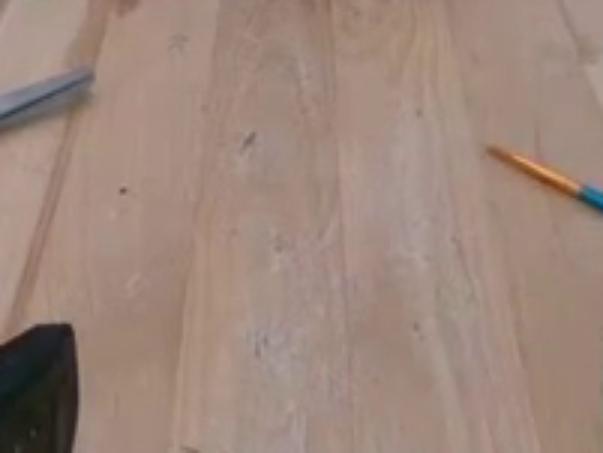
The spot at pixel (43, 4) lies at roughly 41.9 centimetres from the camera.
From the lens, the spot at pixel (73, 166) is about 33.4 centimetres away.
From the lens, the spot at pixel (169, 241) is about 30.5 centimetres away.
